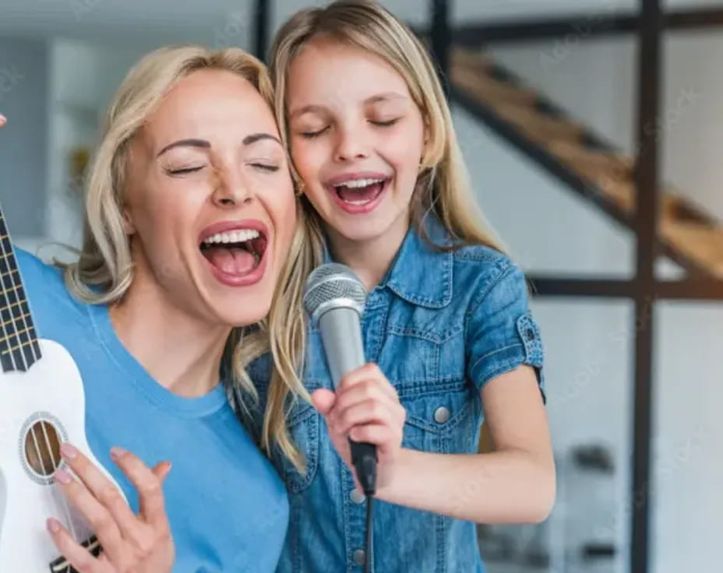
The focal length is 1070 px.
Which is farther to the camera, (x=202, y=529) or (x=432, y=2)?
(x=432, y=2)

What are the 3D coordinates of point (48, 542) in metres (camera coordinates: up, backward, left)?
(-0.21, -0.89, 0.26)

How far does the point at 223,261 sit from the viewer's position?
1.00 metres

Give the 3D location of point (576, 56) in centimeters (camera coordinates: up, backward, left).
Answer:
(84, -389, -78)

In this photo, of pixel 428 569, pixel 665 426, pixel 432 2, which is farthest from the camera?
pixel 665 426

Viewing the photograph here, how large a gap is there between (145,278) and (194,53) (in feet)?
0.73

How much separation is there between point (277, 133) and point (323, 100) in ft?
0.18

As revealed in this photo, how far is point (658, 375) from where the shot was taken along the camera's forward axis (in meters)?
3.69

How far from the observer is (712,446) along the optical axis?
11.5 ft

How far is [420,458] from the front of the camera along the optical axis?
905 millimetres

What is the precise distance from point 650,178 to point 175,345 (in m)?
1.72

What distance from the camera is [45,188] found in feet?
11.2

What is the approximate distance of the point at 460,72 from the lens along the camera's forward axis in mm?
3656

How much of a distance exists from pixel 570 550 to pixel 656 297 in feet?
4.95

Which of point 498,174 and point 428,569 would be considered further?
point 498,174

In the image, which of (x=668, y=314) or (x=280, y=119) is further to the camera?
(x=668, y=314)

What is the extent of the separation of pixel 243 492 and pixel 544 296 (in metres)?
1.67

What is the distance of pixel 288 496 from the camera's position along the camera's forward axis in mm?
1114

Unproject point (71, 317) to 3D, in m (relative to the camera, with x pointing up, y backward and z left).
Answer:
(-0.03, -0.99, 0.27)

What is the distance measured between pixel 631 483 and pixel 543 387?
151 centimetres

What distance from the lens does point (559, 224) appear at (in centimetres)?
388

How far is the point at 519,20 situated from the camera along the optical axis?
3.28 m

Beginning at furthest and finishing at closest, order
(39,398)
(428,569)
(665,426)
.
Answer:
1. (665,426)
2. (428,569)
3. (39,398)
